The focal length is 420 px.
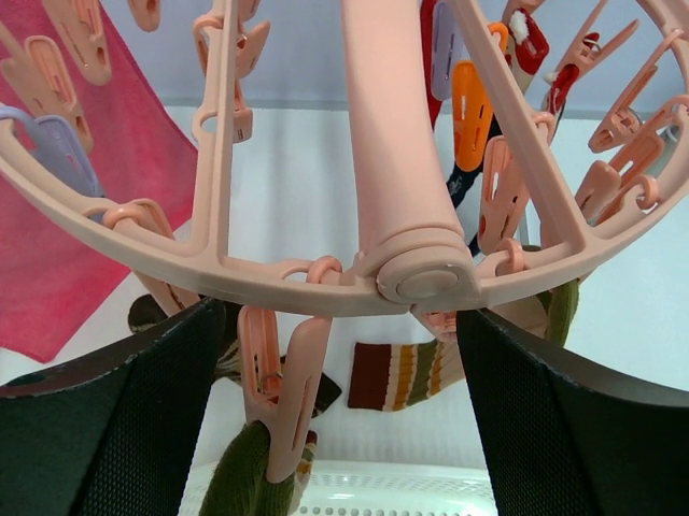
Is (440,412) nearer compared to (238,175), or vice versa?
(440,412)

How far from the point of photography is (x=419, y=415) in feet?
1.424

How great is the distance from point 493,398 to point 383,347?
355mm

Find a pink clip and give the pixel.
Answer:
(282,398)

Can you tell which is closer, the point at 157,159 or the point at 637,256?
the point at 157,159

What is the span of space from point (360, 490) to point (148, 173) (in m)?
0.385

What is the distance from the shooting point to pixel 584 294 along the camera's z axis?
507 mm

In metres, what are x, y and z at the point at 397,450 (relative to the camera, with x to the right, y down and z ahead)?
(0.051, 0.193, 0.418)

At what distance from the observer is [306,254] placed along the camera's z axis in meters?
0.513

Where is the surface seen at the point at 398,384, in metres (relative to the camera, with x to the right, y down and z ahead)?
(0.055, 0.133, 0.441)

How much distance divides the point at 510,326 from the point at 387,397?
34.6cm

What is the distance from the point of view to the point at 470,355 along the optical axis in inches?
5.17

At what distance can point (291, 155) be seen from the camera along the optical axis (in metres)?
0.582

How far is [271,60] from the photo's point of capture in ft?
1.904

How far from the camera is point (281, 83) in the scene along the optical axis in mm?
610

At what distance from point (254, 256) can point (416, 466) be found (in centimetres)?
29.3

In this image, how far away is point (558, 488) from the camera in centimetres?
7.9

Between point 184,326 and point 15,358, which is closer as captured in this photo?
point 184,326
